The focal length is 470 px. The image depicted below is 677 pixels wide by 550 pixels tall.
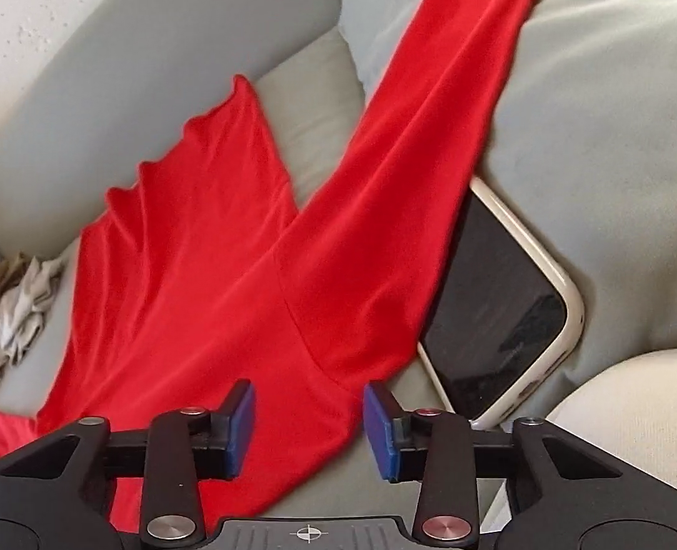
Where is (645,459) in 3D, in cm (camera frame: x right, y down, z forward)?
(9.7, 5.6, 11.5)

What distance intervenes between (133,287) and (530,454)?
0.485m

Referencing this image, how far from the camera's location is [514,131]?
209 mm

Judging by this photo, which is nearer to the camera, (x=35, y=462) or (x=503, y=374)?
(x=35, y=462)

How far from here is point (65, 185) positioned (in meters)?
0.718

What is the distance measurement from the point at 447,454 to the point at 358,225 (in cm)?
19.4

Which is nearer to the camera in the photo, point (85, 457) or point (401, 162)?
point (85, 457)

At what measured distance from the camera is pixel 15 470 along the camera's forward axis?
0.064 metres

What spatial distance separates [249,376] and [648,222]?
0.222 m

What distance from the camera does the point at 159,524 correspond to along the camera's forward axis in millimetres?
57

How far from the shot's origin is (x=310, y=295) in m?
0.270

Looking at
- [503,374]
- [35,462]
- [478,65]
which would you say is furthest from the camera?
[478,65]

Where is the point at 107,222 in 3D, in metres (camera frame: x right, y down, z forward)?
(-0.336, -0.079, 0.623)

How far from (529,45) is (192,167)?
426 mm

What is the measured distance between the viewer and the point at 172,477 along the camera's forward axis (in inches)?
2.67

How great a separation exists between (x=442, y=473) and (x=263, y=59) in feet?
1.982

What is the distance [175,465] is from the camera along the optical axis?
0.235ft

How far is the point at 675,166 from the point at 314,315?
0.647ft

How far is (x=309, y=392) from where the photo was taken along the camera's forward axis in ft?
0.770

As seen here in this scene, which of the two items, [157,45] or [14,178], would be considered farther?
[14,178]

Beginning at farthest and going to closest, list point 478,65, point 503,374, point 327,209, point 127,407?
point 127,407, point 327,209, point 478,65, point 503,374

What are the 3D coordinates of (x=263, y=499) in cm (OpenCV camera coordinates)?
(-3.7, 11.3, 21.4)

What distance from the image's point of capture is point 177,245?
464 millimetres
